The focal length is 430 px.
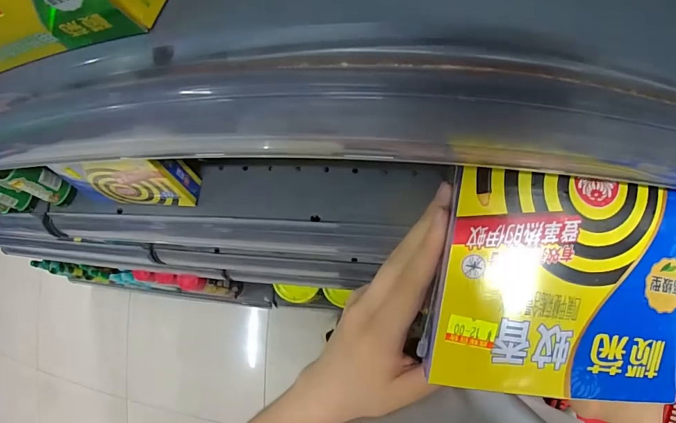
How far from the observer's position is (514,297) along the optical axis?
167 millimetres

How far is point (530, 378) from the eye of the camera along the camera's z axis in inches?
6.40

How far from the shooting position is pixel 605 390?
0.156 metres

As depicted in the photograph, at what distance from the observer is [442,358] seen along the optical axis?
169 millimetres

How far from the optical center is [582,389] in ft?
0.517

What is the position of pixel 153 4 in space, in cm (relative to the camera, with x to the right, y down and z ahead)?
(-6.5, -7.0, 12.3)

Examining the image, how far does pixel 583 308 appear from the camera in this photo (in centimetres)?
16.2

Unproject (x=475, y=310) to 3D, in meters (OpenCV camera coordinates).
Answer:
(0.057, 0.041, 0.169)

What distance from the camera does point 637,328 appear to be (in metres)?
0.155

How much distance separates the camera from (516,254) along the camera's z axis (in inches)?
6.59

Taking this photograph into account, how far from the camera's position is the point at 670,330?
15.1 centimetres
